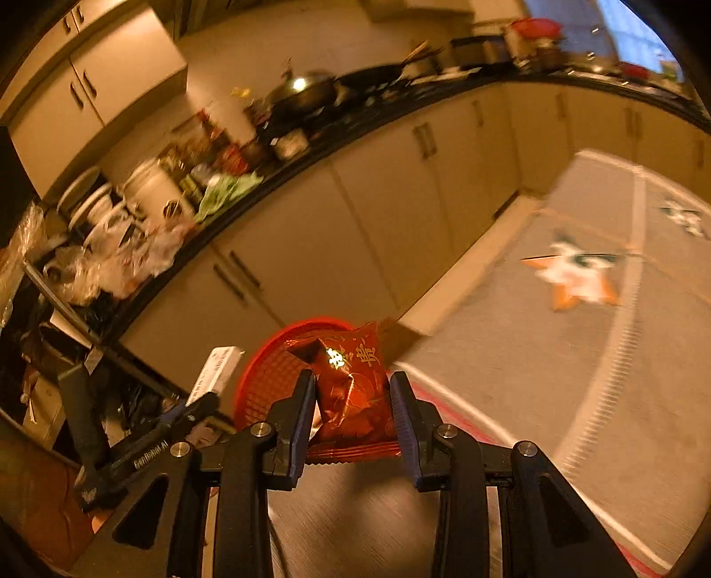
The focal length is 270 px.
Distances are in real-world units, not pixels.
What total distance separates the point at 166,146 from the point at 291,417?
1.21 m

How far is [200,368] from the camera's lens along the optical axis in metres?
0.73

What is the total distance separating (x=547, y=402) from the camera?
0.14 metres

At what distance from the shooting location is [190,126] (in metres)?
0.79

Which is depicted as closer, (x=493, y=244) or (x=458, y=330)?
(x=458, y=330)

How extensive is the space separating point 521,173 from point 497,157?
30.8cm

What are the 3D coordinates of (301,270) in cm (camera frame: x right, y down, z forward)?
(-14.7, -10.7, 79.8)

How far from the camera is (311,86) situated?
0.71m

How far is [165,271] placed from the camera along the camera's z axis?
560mm

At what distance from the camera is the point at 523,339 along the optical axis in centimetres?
17.3

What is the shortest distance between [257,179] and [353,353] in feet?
2.19

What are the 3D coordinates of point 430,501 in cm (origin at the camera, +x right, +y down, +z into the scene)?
(4.9, 11.9, 13.0)

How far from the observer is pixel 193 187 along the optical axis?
70.3 centimetres

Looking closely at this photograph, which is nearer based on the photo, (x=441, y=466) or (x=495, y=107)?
(x=441, y=466)

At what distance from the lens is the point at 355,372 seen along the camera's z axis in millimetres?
112

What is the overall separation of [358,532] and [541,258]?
0.27m

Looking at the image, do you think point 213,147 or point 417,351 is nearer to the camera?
point 417,351

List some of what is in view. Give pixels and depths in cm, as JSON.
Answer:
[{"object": "dark red foil snack packet", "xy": [351, 387], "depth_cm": 10.9}]
